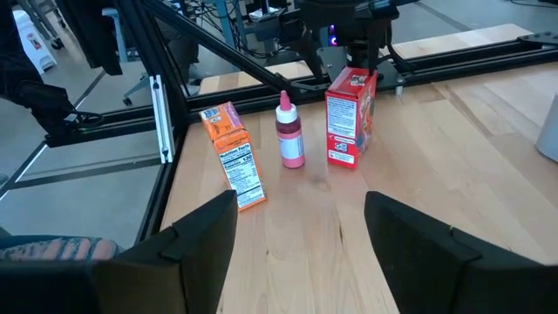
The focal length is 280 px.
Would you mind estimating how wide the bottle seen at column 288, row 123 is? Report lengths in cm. 3 centimeters
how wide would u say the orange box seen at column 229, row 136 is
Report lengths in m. 0.04 meters
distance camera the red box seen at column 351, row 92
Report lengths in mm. 328 millimeters
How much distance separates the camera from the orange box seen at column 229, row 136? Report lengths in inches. 12 inches
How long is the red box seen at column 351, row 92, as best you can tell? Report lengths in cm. 13 centimeters
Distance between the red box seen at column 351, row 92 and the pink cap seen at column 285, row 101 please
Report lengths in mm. 83 millimeters
